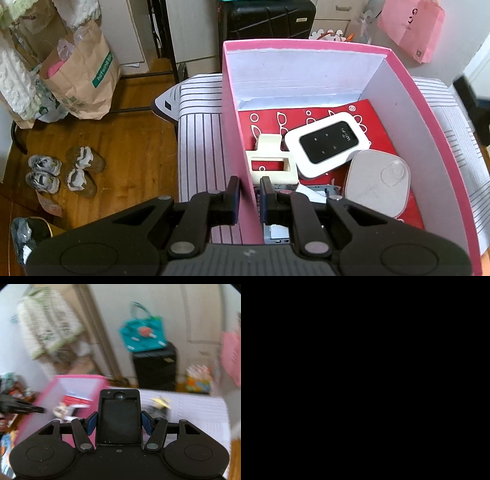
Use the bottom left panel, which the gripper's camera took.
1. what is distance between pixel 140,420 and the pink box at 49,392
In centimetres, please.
34.2 centimetres
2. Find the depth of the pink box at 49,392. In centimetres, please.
33.6 centimetres
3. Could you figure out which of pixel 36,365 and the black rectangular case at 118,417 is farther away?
pixel 36,365
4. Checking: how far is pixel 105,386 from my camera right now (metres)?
0.285 metres
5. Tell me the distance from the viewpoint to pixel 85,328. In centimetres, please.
105.0 centimetres
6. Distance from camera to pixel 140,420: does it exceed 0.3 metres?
no
